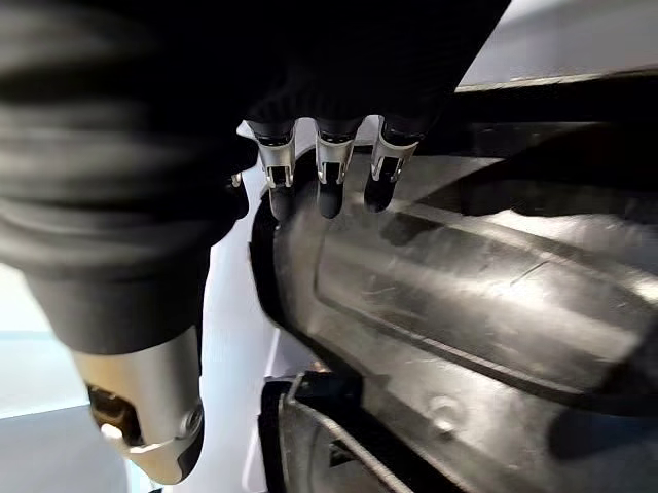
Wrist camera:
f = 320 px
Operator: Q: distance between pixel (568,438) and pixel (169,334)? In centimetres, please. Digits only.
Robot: 15.5
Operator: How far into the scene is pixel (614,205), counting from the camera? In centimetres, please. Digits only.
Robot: 12.6
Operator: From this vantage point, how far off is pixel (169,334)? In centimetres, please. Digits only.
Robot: 6.9
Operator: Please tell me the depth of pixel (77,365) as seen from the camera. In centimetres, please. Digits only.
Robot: 6.9
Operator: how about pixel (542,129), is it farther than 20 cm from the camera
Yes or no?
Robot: No.
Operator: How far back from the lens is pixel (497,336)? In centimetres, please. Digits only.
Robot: 15.2
